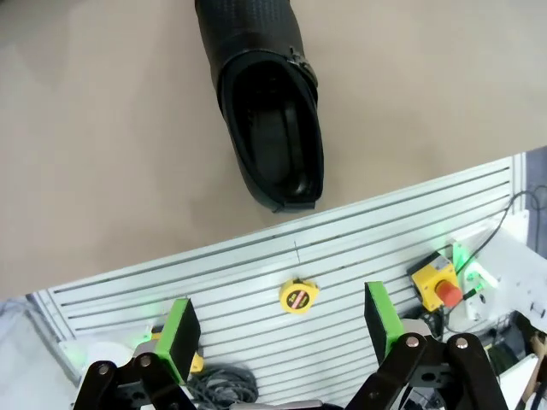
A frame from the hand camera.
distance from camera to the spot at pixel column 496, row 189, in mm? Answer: approximately 519 mm
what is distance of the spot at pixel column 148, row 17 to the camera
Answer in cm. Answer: approximately 25.1 cm
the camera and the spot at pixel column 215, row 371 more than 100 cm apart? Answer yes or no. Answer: no
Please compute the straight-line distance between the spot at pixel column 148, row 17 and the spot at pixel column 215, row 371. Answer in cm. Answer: approximately 60.1 cm
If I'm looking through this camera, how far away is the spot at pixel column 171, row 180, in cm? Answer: approximately 30.7 cm
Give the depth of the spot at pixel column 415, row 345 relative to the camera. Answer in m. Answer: approximately 0.092 m
